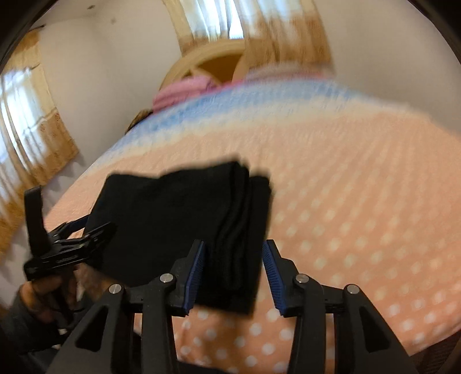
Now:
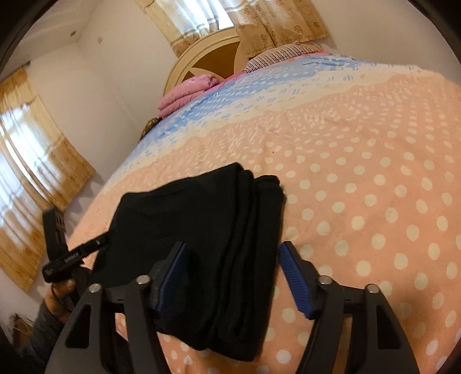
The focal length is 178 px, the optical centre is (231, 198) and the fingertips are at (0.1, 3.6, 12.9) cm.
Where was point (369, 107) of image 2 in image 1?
[353, 134]
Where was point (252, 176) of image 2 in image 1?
[247, 174]
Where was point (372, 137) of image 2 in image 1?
[352, 158]
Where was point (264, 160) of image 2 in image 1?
[257, 165]
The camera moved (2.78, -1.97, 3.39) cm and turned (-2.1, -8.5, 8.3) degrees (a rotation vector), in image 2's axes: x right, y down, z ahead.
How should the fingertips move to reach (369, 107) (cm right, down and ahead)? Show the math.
Match in image 1: (353, 134)
Lens distortion: too large to triangulate
Depth by eye ~ 15.7 cm
Right of the camera ~ 18.2 cm
Down from the camera ~ -12.1 cm
From the fingertips = (right, down, depth) - fingertips = (18.2, -12.1, 15.7) - (0.1, 3.6, 12.9) = (18.1, -15.7, 2.8) cm
Between the fingers? no
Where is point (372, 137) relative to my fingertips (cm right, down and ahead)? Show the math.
Match in image 1: (352, 158)
Lens distortion: too large to triangulate
Depth by eye ~ 11.6 cm
Right of the camera ~ 12.8 cm
Down from the camera ~ -5.6 cm
From the fingertips = (right, down, depth) - fingertips = (12.8, -5.6, 11.6) - (0.1, 3.6, 12.9) = (12.7, -9.2, -1.3) cm
Between the fingers? no
